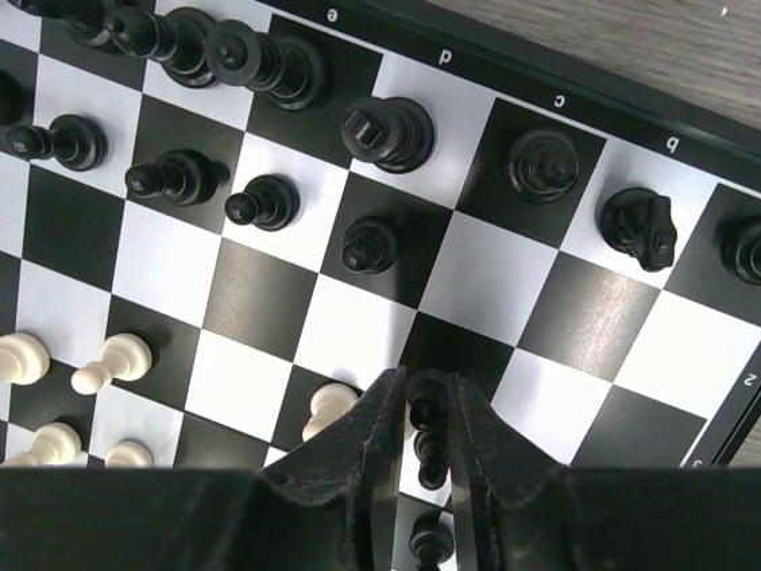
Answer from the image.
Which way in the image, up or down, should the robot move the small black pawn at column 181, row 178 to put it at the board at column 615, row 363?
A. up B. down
B.
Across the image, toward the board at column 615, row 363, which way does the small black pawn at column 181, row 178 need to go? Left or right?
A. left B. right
B.
